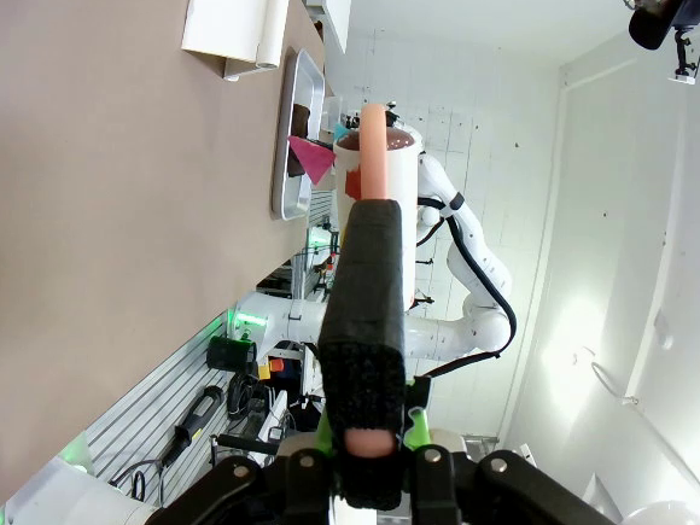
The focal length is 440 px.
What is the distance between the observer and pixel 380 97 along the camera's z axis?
3950 mm

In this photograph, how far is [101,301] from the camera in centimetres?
32.2

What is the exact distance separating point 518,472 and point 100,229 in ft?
1.10

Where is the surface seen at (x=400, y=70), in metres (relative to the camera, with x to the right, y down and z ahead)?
(0.484, -1.821, 3.886)

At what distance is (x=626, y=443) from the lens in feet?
6.75

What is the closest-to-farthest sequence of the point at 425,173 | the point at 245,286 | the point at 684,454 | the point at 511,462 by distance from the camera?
the point at 511,462
the point at 245,286
the point at 425,173
the point at 684,454

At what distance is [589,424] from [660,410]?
0.80m

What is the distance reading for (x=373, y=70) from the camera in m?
3.91

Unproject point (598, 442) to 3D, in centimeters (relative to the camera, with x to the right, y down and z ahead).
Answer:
(163.4, 117.2, 239.3)

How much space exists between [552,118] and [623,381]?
8.650 ft

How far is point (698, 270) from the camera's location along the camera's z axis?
5.718 ft

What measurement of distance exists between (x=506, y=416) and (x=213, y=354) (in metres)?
4.08

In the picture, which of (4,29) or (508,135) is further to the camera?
(508,135)

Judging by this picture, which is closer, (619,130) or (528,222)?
(619,130)

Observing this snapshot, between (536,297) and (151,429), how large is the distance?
4000mm

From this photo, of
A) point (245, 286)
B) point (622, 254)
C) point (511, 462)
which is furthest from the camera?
point (622, 254)

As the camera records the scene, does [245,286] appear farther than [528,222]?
No

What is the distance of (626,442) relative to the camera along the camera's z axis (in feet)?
6.75

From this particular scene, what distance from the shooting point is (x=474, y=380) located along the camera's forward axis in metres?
4.24

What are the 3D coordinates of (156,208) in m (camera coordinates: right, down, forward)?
(-0.190, -0.054, 0.400)

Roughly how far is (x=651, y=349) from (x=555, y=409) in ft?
4.28

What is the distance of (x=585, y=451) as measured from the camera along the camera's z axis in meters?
2.51

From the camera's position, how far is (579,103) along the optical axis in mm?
3380
